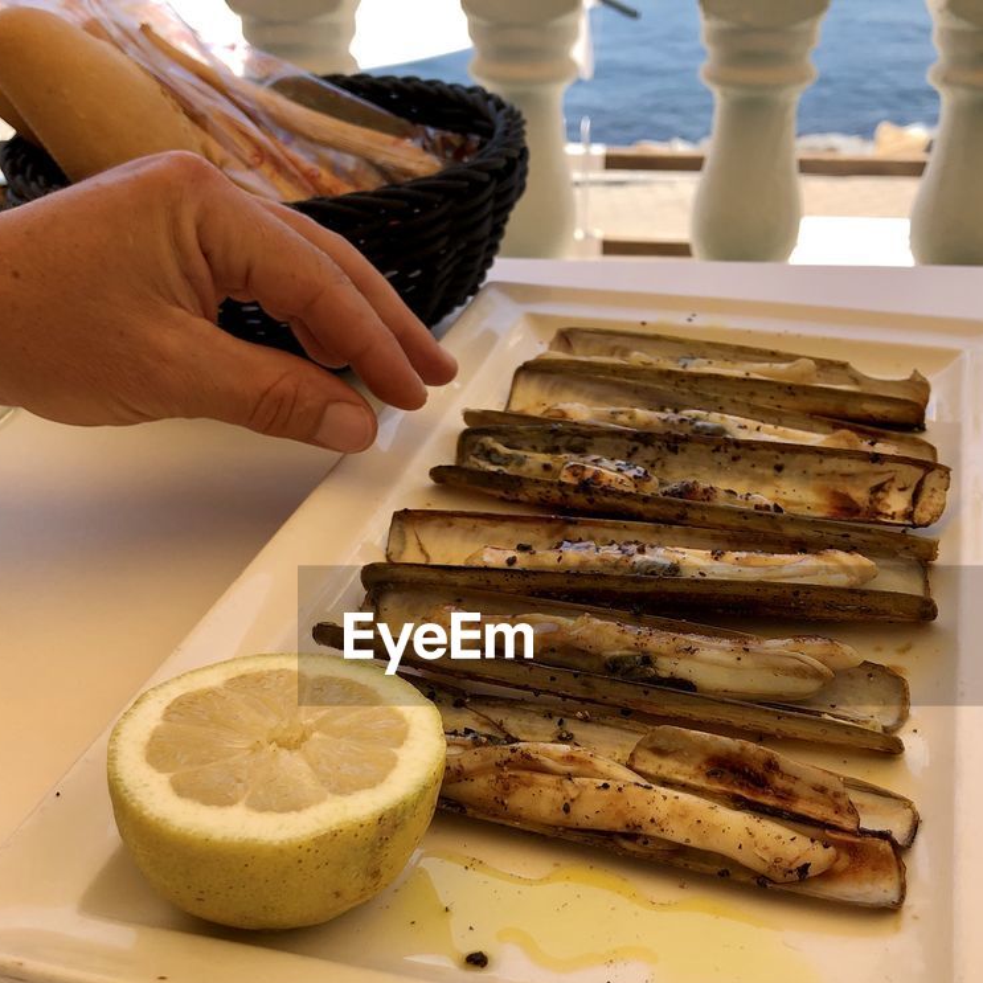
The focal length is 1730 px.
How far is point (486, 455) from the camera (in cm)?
50.0
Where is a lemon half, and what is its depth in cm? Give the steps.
Location: (277, 786)
Opposite edges: (114, 810), (442, 760)
Span in pixels = √((442 - 114)² + (810 - 760)²) = 332 px
True span ≈ 6.6 cm
Distance from the camera = focal length × true span / span in pixels = 1730 × 6.6 / 332 = 34.4 cm
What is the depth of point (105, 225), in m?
0.45
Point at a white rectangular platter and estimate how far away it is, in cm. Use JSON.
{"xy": [589, 920], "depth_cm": 36.1}
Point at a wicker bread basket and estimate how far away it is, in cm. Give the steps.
Location: (386, 217)
Opposite edges: (11, 201), (519, 197)
Span in pixels = √((519 - 11)² + (201 - 197)²) = 508 px
True span ≈ 16.1 cm
Distance from the camera = focal length × true span / span in pixels = 1730 × 16.1 / 508 = 54.8 cm
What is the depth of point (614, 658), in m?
0.42
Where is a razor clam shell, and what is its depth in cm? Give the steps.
Location: (652, 699)
Opposite edges: (311, 633), (901, 744)
Span in pixels = √((901 - 311)² + (744 - 633)²) = 600 px
True span ≈ 14.1 cm
Distance from the camera = focal length × true span / span in pixels = 1730 × 14.1 / 600 = 40.7 cm
